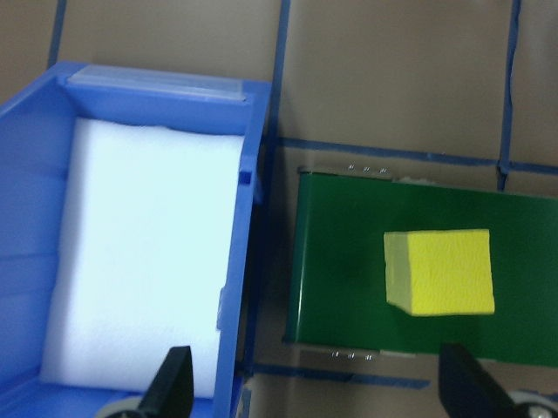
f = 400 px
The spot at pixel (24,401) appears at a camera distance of 13.2 in.
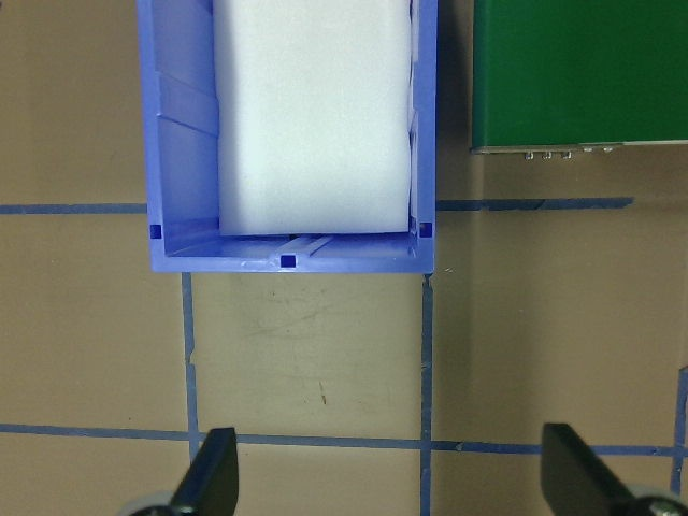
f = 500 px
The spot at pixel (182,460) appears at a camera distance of 20.5 in.
